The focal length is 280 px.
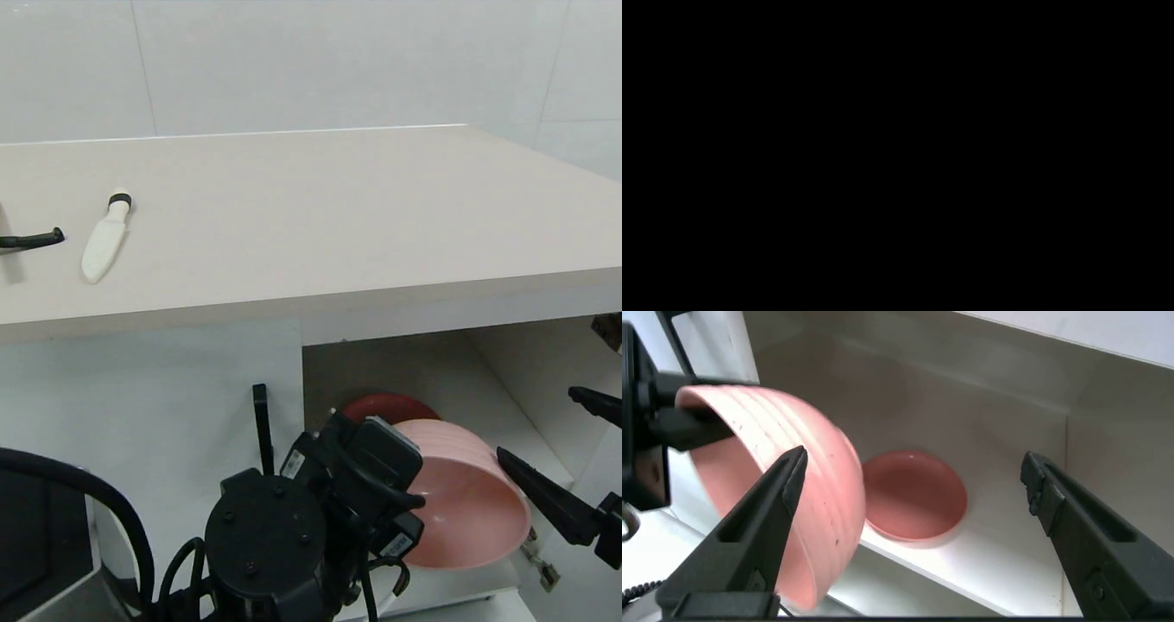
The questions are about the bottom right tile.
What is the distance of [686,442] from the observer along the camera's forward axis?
176 mm

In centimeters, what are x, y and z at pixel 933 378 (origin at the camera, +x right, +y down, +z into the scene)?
(7.0, -18.2, 55.8)

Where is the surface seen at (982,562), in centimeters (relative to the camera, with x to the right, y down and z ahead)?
(9.9, 10.9, 33.4)

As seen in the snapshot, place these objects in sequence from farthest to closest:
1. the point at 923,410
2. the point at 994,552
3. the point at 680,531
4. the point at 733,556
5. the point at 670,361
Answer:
the point at 680,531 → the point at 923,410 → the point at 994,552 → the point at 670,361 → the point at 733,556

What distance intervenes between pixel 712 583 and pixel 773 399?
120mm

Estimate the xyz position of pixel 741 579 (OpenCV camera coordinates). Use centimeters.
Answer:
(-3.9, 2.7, 6.8)

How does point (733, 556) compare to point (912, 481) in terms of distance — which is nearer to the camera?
point (733, 556)

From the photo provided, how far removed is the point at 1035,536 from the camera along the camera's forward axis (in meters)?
0.356

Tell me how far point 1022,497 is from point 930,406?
22.3cm

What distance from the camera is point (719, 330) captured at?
200mm

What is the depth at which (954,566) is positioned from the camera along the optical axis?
0.330 meters

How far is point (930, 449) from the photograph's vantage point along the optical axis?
17.31 inches

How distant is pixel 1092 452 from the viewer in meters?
0.454

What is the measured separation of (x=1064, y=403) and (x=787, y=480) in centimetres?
60.2

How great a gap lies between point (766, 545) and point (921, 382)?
511 millimetres

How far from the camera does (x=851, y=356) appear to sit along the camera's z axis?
1.938 feet

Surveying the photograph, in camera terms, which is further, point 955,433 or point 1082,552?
point 955,433

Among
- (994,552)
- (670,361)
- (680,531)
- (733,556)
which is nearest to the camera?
(733,556)

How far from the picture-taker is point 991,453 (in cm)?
44.6

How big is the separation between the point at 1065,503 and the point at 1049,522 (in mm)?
11

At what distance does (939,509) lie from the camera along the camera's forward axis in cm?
36.2

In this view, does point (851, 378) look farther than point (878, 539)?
Yes

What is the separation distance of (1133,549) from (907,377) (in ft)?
1.737
